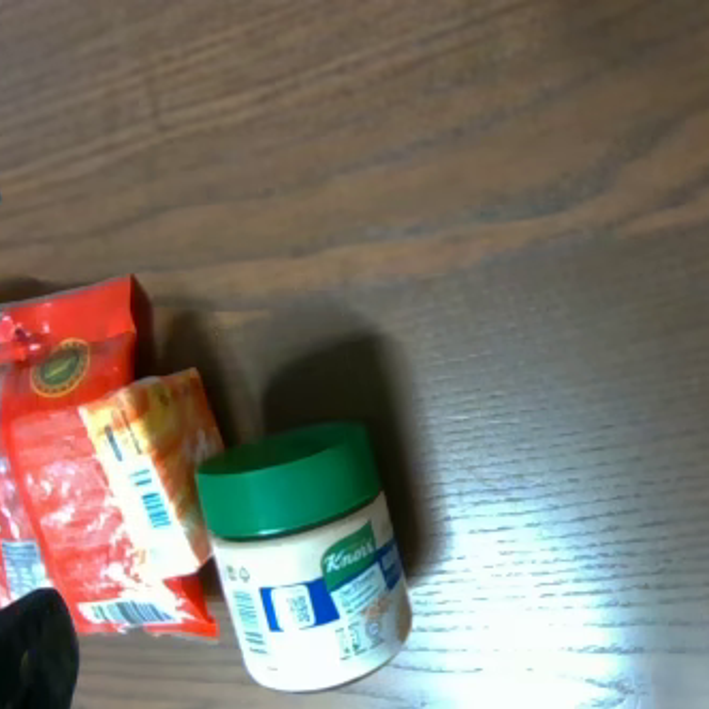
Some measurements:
Query: Distance between end-effector fingertips and the green-lidded jar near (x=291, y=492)?
Result: approximately 6 inches
